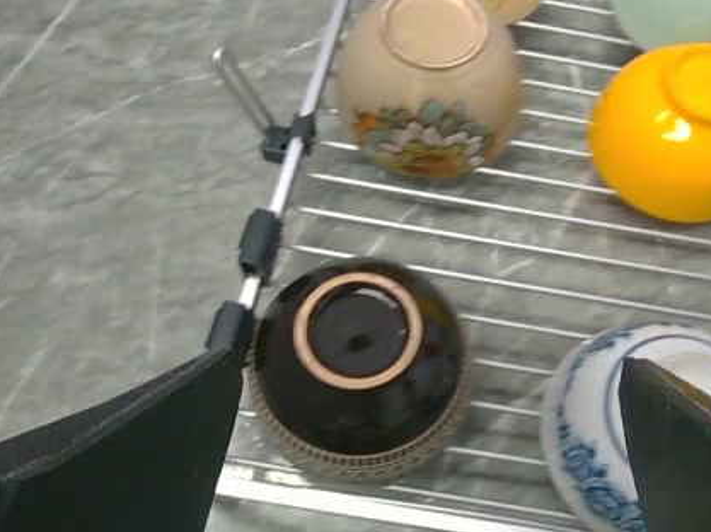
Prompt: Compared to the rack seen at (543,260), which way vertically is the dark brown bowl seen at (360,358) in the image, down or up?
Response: down

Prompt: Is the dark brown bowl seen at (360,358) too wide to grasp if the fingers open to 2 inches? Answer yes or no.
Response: yes

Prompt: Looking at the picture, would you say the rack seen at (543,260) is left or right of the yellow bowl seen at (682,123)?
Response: left

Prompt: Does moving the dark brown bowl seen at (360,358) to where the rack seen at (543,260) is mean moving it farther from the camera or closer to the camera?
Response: farther

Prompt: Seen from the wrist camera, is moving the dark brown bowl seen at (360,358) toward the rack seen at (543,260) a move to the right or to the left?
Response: right

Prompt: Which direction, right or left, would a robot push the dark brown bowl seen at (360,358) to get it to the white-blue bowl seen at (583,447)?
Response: right

